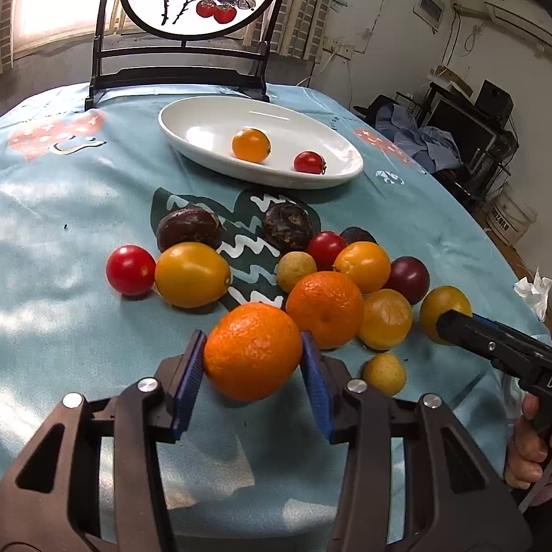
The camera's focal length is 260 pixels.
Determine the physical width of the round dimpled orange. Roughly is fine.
37 mm.

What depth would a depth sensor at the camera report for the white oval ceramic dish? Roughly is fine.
320 mm.

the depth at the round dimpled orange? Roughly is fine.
95 mm.

